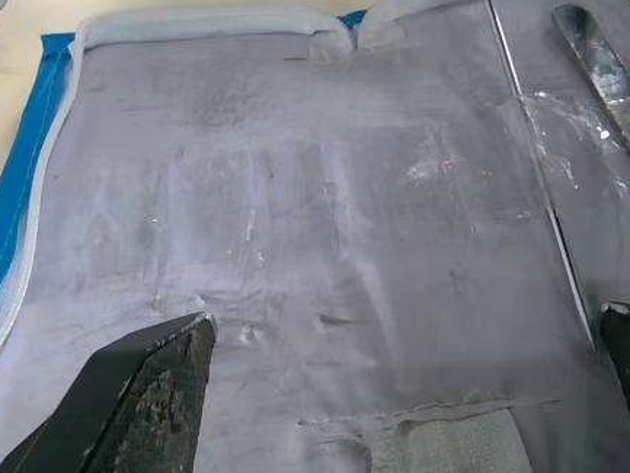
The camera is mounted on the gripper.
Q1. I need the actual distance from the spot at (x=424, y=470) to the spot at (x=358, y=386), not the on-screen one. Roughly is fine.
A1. about 2 cm

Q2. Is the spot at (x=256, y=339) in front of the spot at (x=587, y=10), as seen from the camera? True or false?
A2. true

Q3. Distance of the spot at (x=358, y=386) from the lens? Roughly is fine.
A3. about 10 cm

